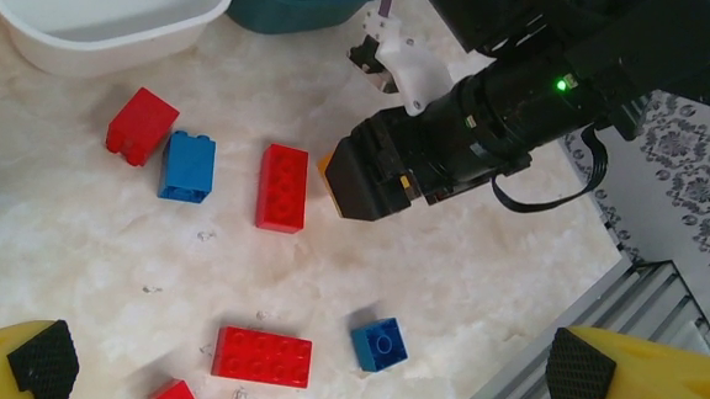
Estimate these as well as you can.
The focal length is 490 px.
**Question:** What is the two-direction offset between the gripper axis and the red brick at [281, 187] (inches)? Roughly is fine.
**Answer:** left 1 in and down 4 in

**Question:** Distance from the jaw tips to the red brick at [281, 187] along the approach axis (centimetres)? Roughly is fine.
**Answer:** 26 cm

